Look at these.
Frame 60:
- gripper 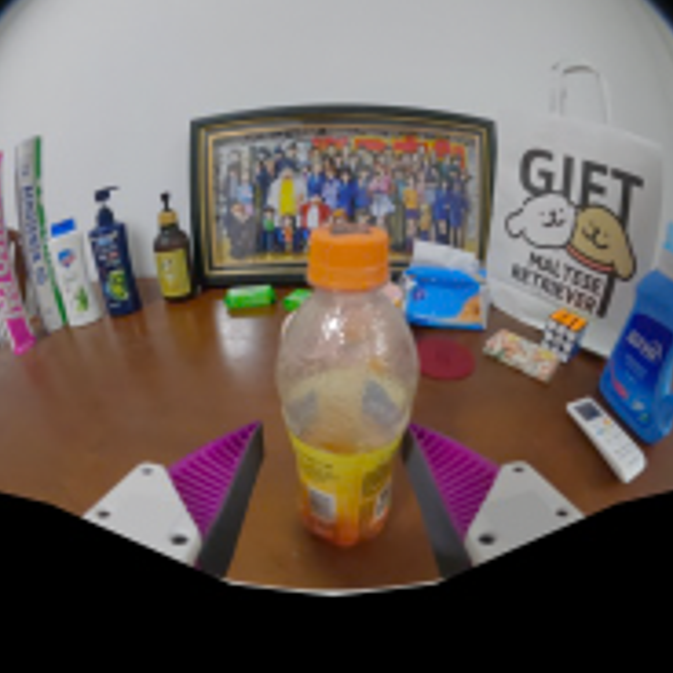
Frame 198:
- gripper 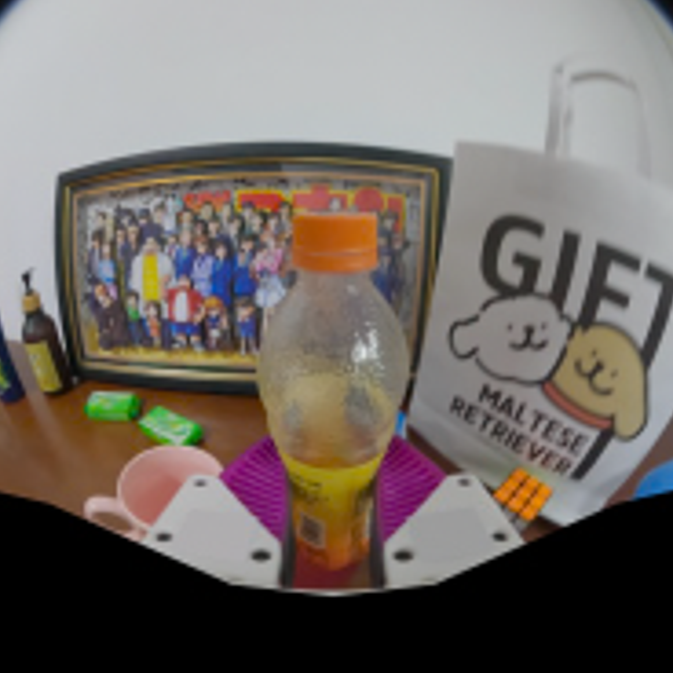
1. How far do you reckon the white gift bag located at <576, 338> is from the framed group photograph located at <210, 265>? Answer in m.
About 0.433 metres
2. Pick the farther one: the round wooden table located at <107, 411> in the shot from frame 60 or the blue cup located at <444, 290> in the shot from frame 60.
The blue cup
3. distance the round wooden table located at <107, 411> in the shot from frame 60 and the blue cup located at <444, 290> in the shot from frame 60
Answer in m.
About 0.498 metres
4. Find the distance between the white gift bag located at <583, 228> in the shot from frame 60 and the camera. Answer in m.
About 0.343 metres
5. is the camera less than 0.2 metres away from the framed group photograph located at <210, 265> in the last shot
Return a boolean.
False
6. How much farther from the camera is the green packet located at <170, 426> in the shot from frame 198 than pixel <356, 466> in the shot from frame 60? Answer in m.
0.215 metres
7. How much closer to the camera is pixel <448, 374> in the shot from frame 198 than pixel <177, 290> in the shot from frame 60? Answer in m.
0.196 metres
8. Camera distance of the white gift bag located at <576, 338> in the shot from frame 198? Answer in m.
About 0.221 metres
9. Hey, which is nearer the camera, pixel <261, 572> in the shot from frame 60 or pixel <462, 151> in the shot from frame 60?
Pixel <261, 572> in the shot from frame 60
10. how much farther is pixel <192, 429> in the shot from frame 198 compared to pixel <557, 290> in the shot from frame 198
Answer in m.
About 0.129 metres
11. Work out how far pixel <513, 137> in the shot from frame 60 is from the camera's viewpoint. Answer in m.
About 0.381 metres
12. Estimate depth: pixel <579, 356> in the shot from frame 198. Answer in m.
About 0.220 metres
